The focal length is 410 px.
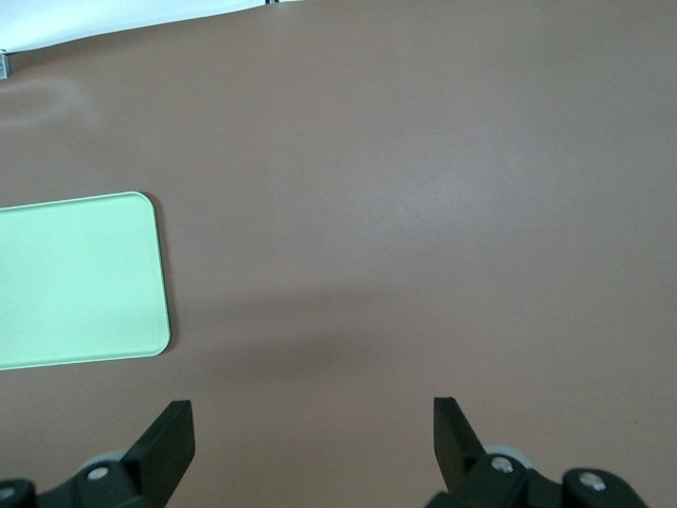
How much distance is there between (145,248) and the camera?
0.658 meters

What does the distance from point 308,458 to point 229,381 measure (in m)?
0.179

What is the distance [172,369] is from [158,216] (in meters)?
0.252

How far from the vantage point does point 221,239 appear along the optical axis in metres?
0.650

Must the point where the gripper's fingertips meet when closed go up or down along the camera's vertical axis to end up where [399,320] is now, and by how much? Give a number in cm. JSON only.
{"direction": "down", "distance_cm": 4.0}

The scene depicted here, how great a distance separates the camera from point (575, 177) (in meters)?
0.599

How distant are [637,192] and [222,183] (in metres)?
0.623

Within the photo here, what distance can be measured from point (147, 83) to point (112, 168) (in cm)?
14.8

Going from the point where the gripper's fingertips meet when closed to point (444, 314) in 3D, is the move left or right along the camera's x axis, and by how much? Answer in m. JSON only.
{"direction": "right", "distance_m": 0.169}

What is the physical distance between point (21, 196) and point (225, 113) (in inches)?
14.73

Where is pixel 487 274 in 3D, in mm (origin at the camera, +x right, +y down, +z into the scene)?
(221, 29, 618)

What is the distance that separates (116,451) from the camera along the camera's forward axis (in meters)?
0.685

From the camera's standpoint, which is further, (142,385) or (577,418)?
(142,385)

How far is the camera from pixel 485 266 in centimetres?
61.7

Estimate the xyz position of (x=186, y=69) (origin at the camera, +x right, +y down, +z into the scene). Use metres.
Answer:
(-0.243, -0.294, 0.640)

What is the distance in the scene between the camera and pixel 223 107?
2.094ft

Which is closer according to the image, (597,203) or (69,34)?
(597,203)

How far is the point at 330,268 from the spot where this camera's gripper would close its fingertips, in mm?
476

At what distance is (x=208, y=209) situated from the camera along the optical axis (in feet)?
2.129

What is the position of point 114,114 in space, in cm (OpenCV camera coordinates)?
(-36.5, -22.7, 65.4)

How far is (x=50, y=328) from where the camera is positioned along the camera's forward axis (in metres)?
0.679

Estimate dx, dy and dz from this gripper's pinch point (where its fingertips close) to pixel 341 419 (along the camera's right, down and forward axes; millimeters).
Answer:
(11, 201, 485)

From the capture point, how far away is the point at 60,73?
658mm

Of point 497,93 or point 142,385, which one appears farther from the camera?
point 142,385

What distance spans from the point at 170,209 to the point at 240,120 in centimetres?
18.0
